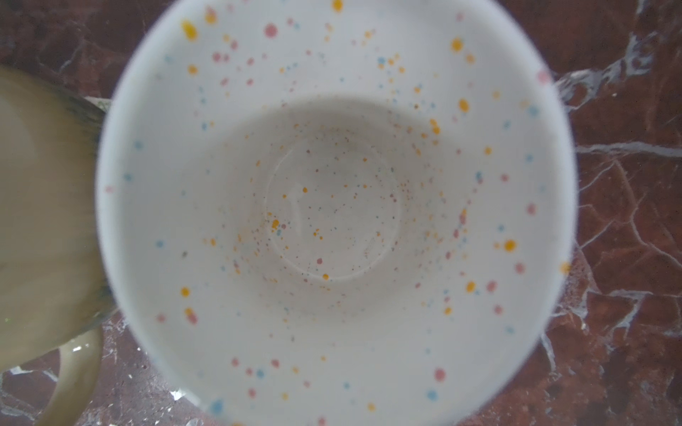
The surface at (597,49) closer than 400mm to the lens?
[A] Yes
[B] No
A
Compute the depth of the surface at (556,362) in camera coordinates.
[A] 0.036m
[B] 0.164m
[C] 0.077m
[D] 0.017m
B
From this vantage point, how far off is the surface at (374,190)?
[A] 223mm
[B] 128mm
B
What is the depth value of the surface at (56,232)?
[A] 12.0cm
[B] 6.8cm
B
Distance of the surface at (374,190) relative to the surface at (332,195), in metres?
0.023m
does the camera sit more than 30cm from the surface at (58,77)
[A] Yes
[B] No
B
